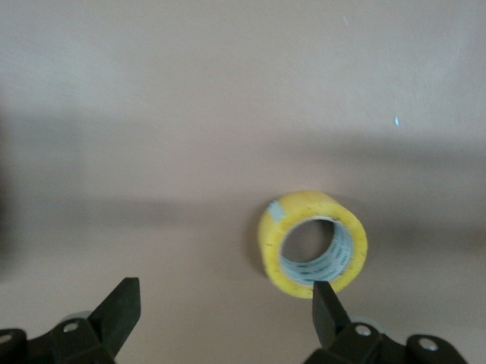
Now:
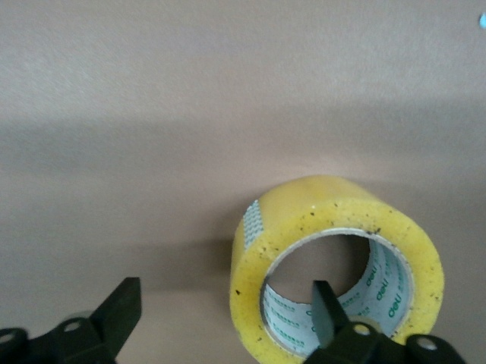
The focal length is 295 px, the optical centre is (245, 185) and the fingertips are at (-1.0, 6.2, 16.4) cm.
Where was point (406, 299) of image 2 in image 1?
[349, 255]
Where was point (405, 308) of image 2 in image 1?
[349, 259]
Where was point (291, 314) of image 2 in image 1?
[288, 265]
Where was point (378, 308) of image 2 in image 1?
[336, 262]
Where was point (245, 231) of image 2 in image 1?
[271, 215]
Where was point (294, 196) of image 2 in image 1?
[298, 199]
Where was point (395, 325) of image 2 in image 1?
[343, 268]
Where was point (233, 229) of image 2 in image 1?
[259, 215]
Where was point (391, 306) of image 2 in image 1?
[342, 260]
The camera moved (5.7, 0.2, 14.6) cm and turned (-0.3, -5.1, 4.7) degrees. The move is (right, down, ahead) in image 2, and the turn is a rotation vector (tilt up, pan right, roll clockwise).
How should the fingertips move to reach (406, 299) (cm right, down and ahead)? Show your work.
In image 1: (349, 255)
Lens distortion: small
Corrected for the turn = (349, 255) rotated by (0.3, 5.1, -4.7) degrees = (385, 246)
Disparity in y = 246 - 299 = -53 px
Pixels from centre = 246 - 185 = 61 px
Depth = (focal length * move down - pixels from centre * move ahead) / disparity = (295 * 0.2 - 61 * 14.6) / (-53) = (59 - 890.6) / (-53) = -831.6 / (-53) = 15.7 cm
Right of the camera = (x - centre x) * depth / focal length = (406 - 245) * 15.7 / 295 = 8.6 cm
Down from the camera = (y - centre y) * depth / focal length = (299 - 185) * 15.7 / 295 = 6.1 cm
From the fingertips = (right, down, depth) - fingertips = (8.6, 6.1, 15.7) - (-1.0, 6.2, 16.4) = (9.6, -0.1, -0.7) cm
Is that point where the fingertips would close? no
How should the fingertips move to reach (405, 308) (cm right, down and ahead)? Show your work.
In image 1: (349, 259)
Lens distortion: small
Corrected for the turn = (349, 259) rotated by (0.3, 5.1, -4.7) degrees = (385, 250)
Disparity in y = 250 - 308 = -58 px
Pixels from centre = 250 - 185 = 65 px
Depth = (focal length * move down - pixels from centre * move ahead) / disparity = (295 * 0.2 - 65 * 14.6) / (-58) = (59 - 949) / (-58) = -890 / (-58) = 15.3 cm
Right of the camera ~ 8.4 cm
Down from the camera ~ 6.5 cm
From the fingertips = (right, down, depth) - fingertips = (8.4, 6.5, 15.3) - (-1.0, 6.2, 16.4) = (9.4, 0.3, -1.1) cm
Is that point where the fingertips would close? no
